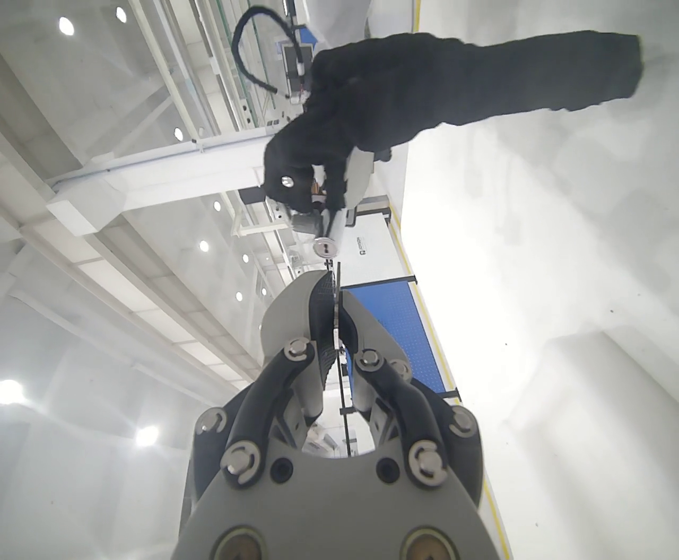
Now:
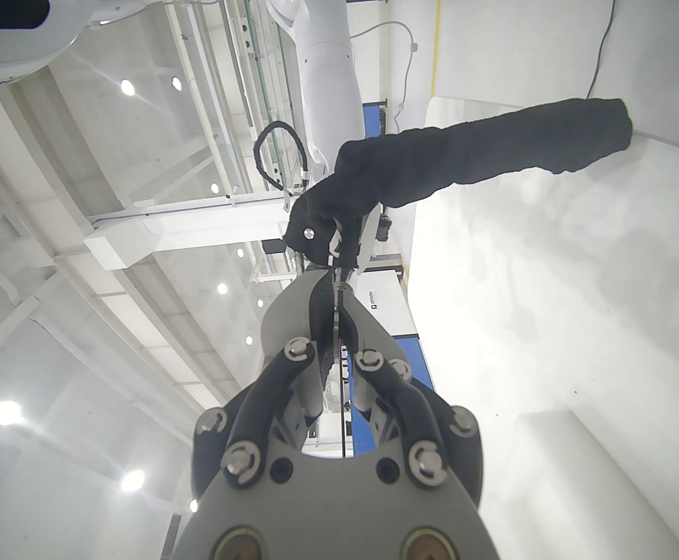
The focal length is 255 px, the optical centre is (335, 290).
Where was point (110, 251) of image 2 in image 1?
[77, 215]
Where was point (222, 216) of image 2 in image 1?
[190, 164]
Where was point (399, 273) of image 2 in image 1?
[386, 216]
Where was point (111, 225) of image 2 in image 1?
[72, 186]
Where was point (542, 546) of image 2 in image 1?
[563, 473]
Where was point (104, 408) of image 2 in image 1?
[104, 374]
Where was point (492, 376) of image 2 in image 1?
[502, 304]
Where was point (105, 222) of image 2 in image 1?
[65, 183]
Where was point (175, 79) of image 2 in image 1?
[119, 10]
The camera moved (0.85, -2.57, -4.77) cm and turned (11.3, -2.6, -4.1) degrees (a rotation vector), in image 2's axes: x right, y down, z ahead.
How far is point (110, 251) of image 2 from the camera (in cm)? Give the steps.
Same point in image 1: (77, 215)
Lens distortion: too large to triangulate
Depth by eye ≈ 358.1 cm
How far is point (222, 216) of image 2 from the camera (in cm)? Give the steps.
Same point in image 1: (190, 164)
Lens distortion: small
Without the rotation = (190, 164) rotated by (-11.3, 2.6, 4.1) degrees = (222, 215)
Parallax in y = 215 - 216 = -1 px, too small to triangulate
Depth by eye ≈ 383.7 cm
